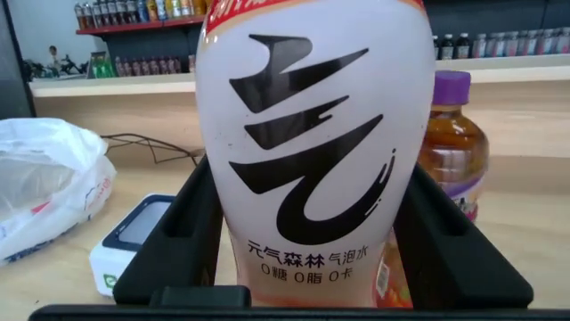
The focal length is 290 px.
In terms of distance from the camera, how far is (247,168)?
0.249 ft

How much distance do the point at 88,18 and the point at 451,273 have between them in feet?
8.840

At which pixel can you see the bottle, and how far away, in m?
(311,160), 0.071 m

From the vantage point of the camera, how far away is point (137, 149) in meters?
0.737

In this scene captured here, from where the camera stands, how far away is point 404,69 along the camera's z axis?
66 millimetres

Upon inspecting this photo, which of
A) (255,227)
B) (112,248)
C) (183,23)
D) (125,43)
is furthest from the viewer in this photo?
(125,43)

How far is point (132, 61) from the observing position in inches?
88.94

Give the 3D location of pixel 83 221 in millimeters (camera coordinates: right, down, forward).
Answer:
(-317, 98, 462)

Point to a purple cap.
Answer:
(452, 88)

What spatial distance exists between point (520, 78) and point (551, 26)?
1.704m

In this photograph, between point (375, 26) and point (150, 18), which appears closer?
point (375, 26)

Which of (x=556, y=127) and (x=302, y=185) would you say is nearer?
(x=302, y=185)

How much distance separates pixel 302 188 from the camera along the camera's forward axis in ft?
0.245

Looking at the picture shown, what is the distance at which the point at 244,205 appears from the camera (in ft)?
0.272

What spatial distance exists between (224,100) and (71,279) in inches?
15.99

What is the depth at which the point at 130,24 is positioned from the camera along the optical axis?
2085mm

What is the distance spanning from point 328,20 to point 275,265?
6.9 cm

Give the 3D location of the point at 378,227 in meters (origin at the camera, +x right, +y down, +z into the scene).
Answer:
(0.028, 0.020, 0.087)

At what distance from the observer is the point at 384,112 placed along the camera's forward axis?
0.224 ft
